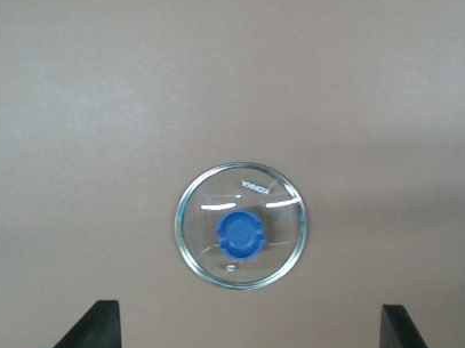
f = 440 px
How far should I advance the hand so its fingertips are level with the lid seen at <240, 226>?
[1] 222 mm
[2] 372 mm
2
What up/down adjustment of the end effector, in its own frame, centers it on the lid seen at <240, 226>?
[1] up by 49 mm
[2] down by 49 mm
2
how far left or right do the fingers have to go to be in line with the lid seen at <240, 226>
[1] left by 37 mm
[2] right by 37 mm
1
